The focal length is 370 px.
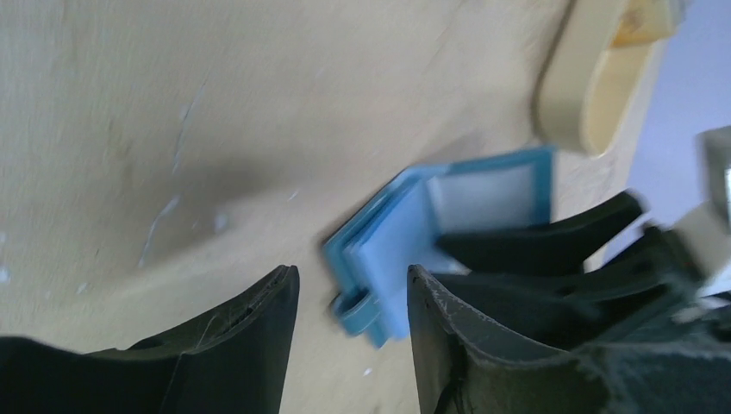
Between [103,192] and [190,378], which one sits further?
[103,192]

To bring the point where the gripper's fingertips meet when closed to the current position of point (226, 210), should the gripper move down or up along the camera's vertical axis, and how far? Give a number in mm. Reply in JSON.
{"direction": "up", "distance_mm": 25}

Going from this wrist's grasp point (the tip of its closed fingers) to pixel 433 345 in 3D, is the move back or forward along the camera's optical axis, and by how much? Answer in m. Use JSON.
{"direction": "back", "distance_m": 0.060}

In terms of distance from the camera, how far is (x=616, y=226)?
0.693ft

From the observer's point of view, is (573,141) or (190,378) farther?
(573,141)

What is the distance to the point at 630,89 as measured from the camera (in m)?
0.342

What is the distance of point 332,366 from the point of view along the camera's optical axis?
23.8 cm

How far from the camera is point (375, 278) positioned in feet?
0.698

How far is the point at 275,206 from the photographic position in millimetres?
178

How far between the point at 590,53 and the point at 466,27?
116 mm

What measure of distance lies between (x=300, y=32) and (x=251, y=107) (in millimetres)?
40

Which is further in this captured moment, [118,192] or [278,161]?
[278,161]

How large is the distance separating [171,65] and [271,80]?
0.039 meters

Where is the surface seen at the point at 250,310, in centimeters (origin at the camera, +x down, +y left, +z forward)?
(2.5, 3.0, 9.2)

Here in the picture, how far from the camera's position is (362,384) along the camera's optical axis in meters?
0.266

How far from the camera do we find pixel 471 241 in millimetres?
248

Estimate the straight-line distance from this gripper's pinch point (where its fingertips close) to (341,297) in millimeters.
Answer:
74

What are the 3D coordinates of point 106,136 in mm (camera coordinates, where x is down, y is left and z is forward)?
(-25, 91, 126)

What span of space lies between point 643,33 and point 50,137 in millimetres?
427

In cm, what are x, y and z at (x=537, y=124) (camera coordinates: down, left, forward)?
(-7.5, -14.5, 32.1)

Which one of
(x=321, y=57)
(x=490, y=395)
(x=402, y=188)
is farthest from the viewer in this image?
(x=402, y=188)

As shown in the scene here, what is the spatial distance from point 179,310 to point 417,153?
0.157 metres

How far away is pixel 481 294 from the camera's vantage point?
0.658 feet

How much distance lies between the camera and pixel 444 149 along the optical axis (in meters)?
0.251

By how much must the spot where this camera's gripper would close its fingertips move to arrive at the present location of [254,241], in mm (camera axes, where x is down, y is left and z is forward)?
(-11, 47, 27)

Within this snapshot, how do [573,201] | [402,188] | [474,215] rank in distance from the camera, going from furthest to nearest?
[573,201], [474,215], [402,188]

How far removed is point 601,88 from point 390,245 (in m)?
0.294
